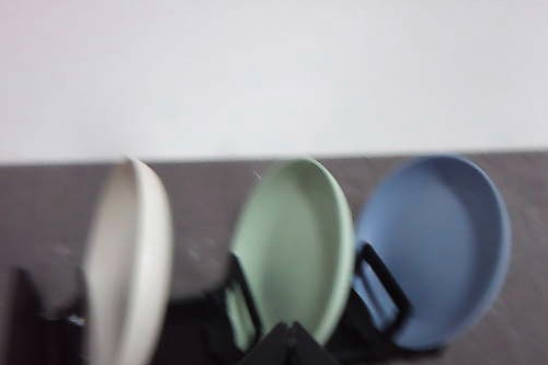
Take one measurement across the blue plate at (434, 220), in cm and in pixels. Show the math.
Real span ≈ 18.0 cm
Edge pixels: (408, 163), (469, 325)
Span in the image = sqrt((469 - 408)^2 + (325 - 163)^2) = 173 px
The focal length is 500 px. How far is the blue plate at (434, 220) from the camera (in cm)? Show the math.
Distance from the camera = focal length * real span / span in the image = 500 * 18.0 / 173 = 52.0 cm
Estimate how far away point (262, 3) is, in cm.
65.9
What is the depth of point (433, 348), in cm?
51.0
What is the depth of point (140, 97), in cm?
68.2
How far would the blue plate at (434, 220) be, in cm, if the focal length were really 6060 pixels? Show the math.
Distance from the camera = focal length * real span / span in the image = 6060 * 18.0 / 173 = 630.5 cm
